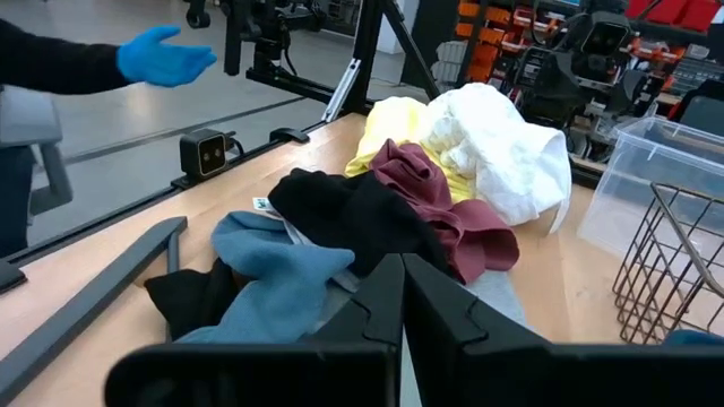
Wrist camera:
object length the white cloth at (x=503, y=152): 243 mm.
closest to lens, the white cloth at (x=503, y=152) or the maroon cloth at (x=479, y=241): The maroon cloth.
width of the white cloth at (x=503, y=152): 107 mm.
